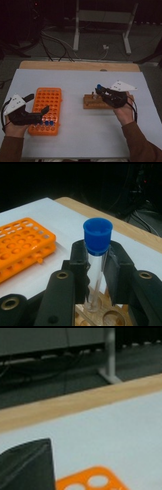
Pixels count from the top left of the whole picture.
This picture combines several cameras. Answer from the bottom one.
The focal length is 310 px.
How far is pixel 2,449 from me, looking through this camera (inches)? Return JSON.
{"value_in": 16.2}
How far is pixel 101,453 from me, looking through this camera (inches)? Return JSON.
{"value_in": 15.3}
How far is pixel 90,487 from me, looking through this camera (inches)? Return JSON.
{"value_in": 10.6}
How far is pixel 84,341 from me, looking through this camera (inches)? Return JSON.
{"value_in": 76.3}
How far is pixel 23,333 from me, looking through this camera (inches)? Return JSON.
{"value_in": 70.7}
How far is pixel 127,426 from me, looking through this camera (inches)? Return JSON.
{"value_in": 17.3}
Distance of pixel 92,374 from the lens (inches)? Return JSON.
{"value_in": 85.4}
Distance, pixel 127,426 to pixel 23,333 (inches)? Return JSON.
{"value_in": 57.5}
